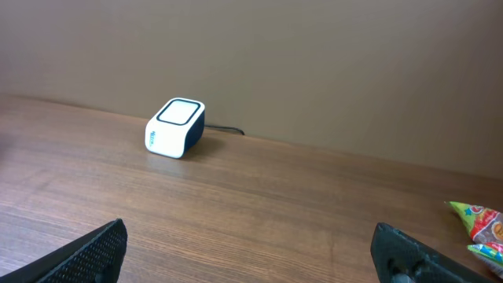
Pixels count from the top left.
Operator: How far must the jaws travel forward to reach the level of the glossy white rounded barcode scanner?
Robot: Roughly 39.1 centimeters.
Operator: to reach the glossy white rounded barcode scanner do the jaws go right?
Robot: nope
